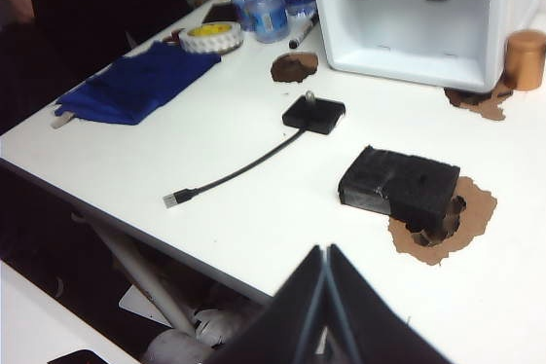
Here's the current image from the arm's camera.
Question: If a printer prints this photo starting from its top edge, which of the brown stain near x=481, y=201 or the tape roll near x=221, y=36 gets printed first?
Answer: the tape roll

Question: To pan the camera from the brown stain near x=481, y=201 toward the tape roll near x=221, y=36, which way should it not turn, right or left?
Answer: right

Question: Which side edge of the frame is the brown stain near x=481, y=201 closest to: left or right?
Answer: right

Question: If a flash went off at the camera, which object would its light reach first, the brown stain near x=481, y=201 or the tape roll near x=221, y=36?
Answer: the brown stain

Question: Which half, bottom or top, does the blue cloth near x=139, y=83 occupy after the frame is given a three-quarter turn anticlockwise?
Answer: top

